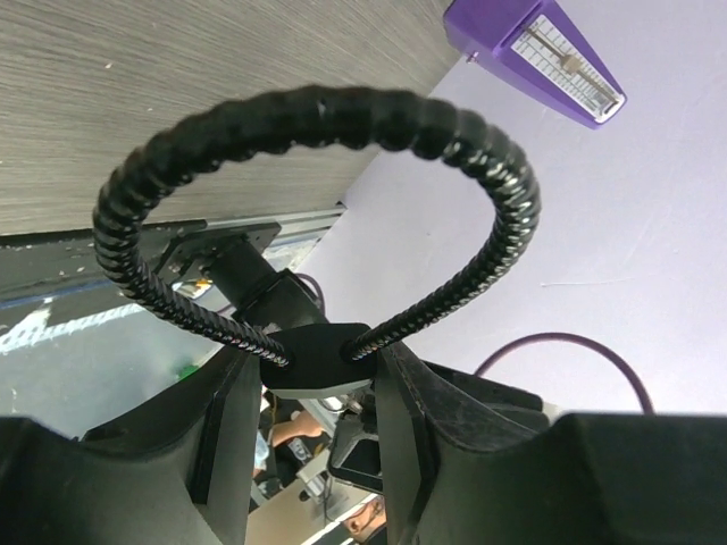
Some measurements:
Which of these two is further from the camera: the point at (628, 298), the point at (132, 341)?
Answer:
Probably the point at (628, 298).
closer one? the point at (398, 308) / the point at (315, 522)
Answer:
The point at (398, 308), it seems.
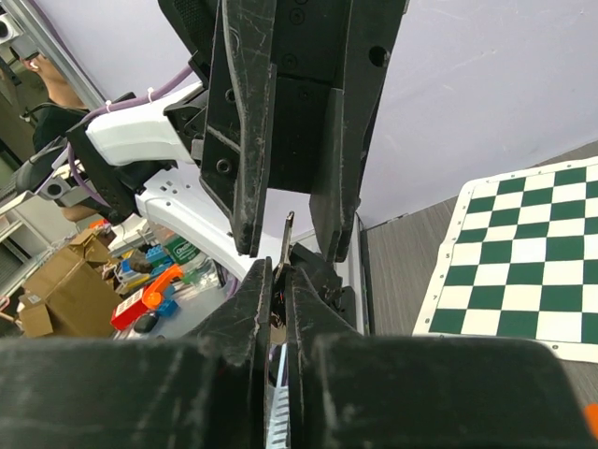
Which of these two is further from the camera: the point at (579, 62), the point at (164, 181)?
Answer:
Probably the point at (579, 62).
closer one? the point at (138, 242) / the point at (465, 246)
Answer:
The point at (465, 246), it seems.
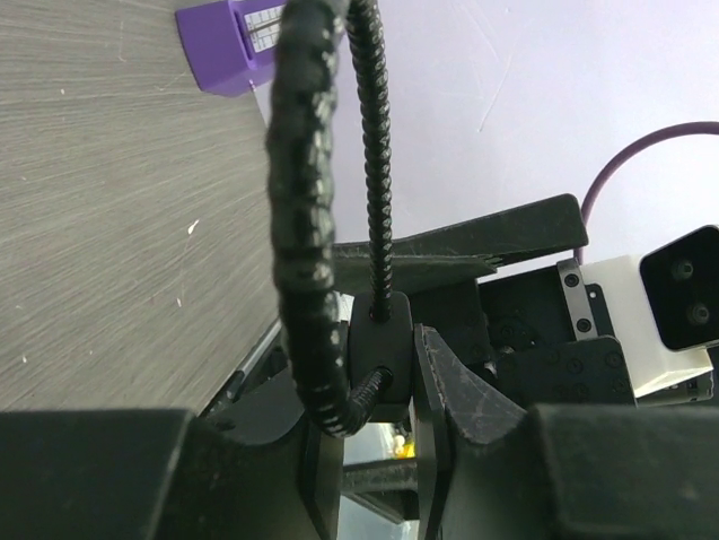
Which of these two is further from the camera: the point at (438, 272), the point at (165, 140)?
Answer:
Probably the point at (165, 140).
closer one? the point at (567, 240) / the point at (82, 205)
Answer:
The point at (567, 240), it seems.
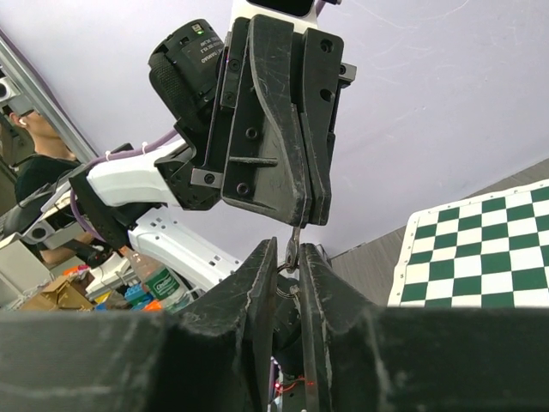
Which of these two is further from the camera: the point at (391, 34), the point at (414, 185)?
Answer:
Probably the point at (414, 185).
closer one? the point at (3, 119) / the point at (441, 156)
Answer:
The point at (3, 119), it seems.
